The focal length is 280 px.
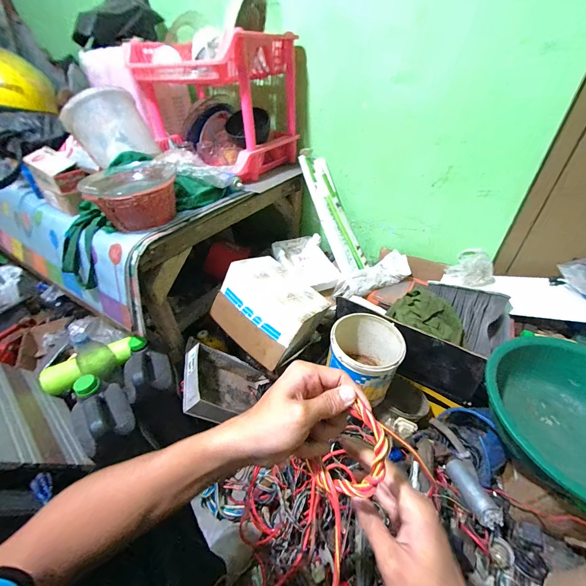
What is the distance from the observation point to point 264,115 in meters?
0.848

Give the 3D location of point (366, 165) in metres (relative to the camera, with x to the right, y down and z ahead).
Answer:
(0.251, -0.432, 0.937)

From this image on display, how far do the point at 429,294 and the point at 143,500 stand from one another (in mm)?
756

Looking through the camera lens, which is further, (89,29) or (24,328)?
(24,328)

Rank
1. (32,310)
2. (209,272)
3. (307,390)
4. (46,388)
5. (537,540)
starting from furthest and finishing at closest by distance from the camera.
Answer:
1. (32,310)
2. (209,272)
3. (46,388)
4. (537,540)
5. (307,390)

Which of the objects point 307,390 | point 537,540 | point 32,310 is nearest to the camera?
point 307,390

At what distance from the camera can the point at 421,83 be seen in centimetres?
78.0

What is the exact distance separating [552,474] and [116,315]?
0.982 meters

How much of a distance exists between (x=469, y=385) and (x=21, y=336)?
5.396 feet

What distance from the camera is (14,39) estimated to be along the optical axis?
46.67 inches

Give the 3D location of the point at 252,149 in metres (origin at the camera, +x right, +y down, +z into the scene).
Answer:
(-0.120, -0.431, 0.827)

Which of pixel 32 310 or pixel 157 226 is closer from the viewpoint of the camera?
pixel 157 226

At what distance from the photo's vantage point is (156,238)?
0.628 meters

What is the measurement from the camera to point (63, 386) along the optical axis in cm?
81.5

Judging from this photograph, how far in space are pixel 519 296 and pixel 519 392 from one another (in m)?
0.270

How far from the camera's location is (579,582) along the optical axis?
1.648 ft

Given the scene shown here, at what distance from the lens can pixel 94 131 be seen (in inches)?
30.31

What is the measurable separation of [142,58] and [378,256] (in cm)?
101.0

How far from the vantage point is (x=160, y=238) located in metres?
0.641

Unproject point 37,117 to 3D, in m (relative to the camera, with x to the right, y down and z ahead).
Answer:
(-0.692, -0.476, 0.748)

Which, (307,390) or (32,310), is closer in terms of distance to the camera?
(307,390)

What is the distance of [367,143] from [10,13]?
1.652 meters

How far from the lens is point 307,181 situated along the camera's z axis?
965 mm
